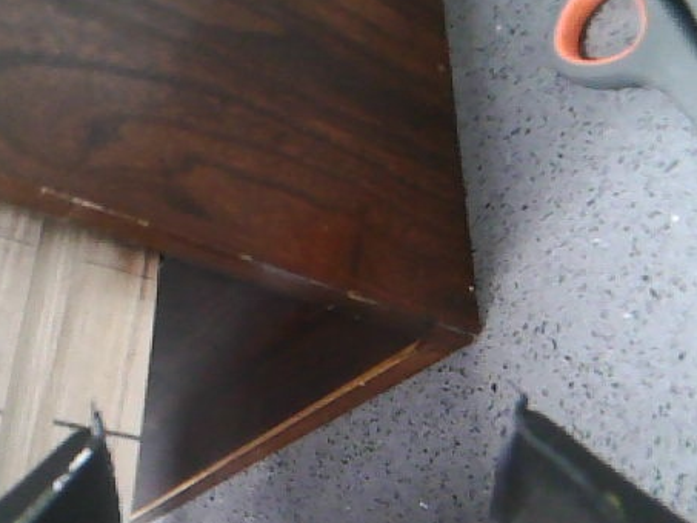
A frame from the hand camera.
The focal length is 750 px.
Input: Is the scissors at (691, 26) still farther away than 10 inches along the line the tool tip is pointing? Format: JSON
Output: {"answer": false}
Input: how much do we shift the wrist sideways to center the fingers on the scissors at (691, 26)
Give it in inches. Format: JSON Count right as positive.
Output: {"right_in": 4}
Input: Check the wrist cam and decide if the hand goes up or down to aim at the scissors at (691, 26). Format: JSON
Output: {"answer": "up"}
